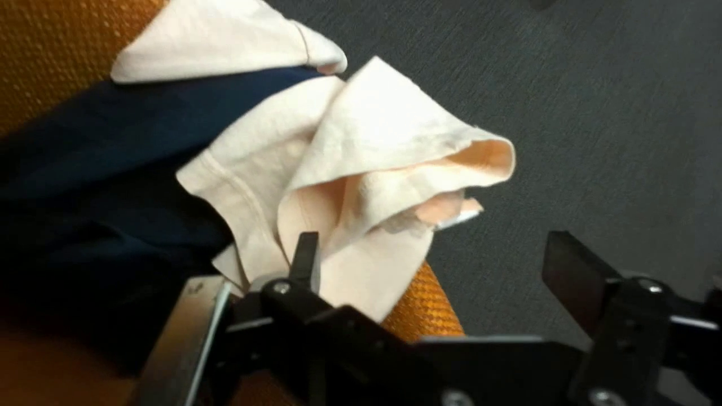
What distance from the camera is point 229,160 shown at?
0.21m

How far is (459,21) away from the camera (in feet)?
3.62

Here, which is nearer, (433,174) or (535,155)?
(433,174)

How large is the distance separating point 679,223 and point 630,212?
23.4 cm

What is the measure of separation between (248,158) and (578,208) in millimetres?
1218

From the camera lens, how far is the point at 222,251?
231 millimetres

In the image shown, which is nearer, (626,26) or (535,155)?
(535,155)

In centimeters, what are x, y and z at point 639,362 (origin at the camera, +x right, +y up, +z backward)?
(5.2, -3.0, -7.7)

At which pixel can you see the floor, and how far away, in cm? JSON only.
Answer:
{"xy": [620, 141], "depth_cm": 129.9}

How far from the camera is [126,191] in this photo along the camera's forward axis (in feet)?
0.72

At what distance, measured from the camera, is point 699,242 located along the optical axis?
4.599ft

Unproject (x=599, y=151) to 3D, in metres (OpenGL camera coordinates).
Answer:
(0.729, 0.157, -1.261)

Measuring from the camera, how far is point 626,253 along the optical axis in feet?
4.16

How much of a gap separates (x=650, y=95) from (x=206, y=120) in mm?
1587

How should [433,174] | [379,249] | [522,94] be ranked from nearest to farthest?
[433,174], [379,249], [522,94]

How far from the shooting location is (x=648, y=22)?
1.39m

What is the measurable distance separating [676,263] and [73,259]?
5.397ft

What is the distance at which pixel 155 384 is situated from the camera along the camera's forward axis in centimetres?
7.9
